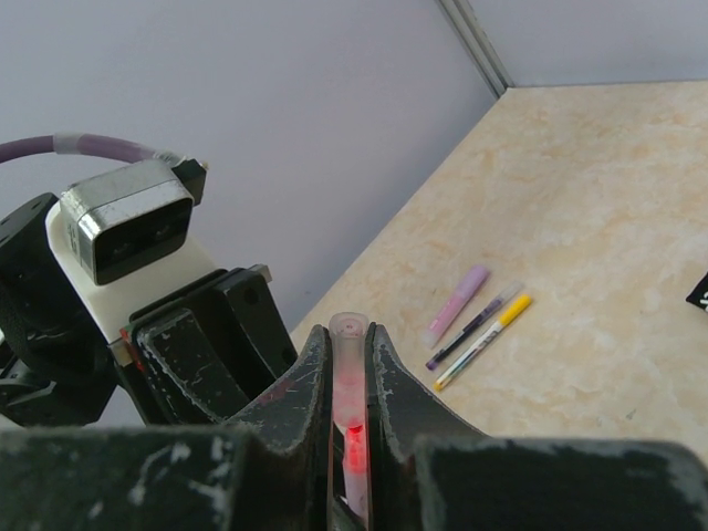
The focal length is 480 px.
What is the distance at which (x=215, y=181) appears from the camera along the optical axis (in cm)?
73.1

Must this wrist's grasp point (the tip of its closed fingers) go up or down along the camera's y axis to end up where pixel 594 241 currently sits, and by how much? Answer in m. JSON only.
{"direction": "up", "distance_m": 0.047}

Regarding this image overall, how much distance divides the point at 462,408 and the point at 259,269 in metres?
0.332

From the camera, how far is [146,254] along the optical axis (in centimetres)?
19.7

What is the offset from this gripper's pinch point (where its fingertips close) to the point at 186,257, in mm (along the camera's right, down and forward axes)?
(-74, -25, 64)

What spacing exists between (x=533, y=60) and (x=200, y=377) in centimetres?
77.1

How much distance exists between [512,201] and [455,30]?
0.370m

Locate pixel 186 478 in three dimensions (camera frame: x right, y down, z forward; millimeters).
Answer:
(-11, 14, 32)

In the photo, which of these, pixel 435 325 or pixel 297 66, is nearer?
pixel 435 325

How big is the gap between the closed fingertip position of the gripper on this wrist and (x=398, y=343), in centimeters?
47.1

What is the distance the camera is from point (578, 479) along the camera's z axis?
0.032 meters

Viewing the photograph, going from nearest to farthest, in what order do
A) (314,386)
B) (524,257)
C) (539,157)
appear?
(314,386) → (524,257) → (539,157)

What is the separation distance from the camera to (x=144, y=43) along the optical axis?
0.647 metres

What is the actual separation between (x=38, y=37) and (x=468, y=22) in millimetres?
630

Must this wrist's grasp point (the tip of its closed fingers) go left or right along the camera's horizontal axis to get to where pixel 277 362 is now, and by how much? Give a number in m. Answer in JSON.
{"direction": "left", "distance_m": 0.034}

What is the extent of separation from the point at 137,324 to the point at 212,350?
0.031m

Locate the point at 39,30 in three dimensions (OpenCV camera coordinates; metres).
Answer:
(-0.390, -0.291, 0.600)

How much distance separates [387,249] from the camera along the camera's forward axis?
766mm

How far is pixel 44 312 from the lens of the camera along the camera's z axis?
9.92 inches

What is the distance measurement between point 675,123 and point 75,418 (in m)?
0.647

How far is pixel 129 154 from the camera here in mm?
204

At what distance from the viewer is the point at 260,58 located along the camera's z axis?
0.709 metres

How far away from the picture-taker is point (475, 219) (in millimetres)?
665

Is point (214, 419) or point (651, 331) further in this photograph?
point (651, 331)

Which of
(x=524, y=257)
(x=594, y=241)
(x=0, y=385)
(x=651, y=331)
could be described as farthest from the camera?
(x=524, y=257)

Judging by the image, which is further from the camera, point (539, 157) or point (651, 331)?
point (539, 157)

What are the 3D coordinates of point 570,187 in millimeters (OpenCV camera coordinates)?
(269, -97, 585)
